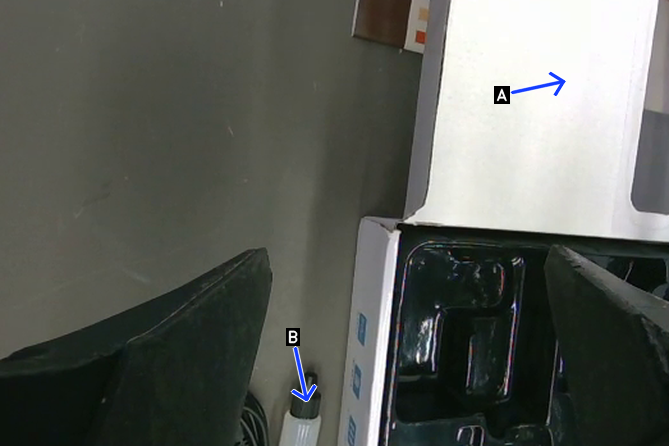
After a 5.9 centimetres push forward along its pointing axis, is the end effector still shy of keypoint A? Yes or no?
yes
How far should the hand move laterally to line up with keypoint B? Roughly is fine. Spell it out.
left by six centimetres
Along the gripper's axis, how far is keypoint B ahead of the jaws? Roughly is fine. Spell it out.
one centimetre
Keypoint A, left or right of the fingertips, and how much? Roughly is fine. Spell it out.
right by eight centimetres
